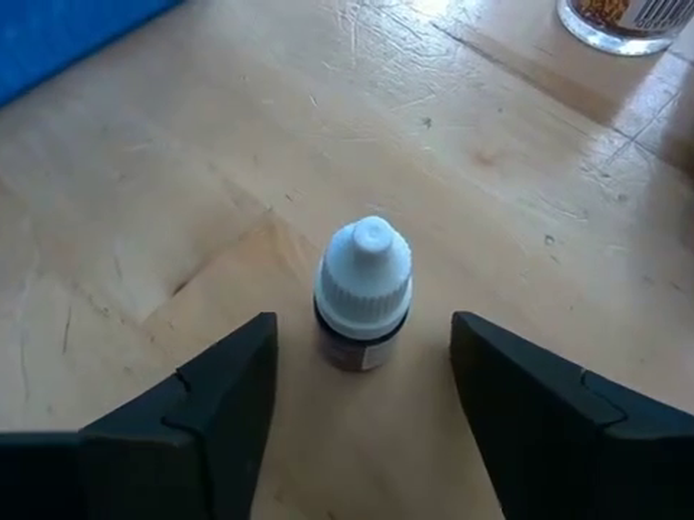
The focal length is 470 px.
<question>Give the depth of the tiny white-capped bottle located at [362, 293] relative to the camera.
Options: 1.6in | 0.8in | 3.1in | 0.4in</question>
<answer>3.1in</answer>
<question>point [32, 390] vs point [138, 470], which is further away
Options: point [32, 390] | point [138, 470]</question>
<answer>point [32, 390]</answer>
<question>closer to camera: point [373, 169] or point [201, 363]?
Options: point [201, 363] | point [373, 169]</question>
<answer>point [201, 363]</answer>
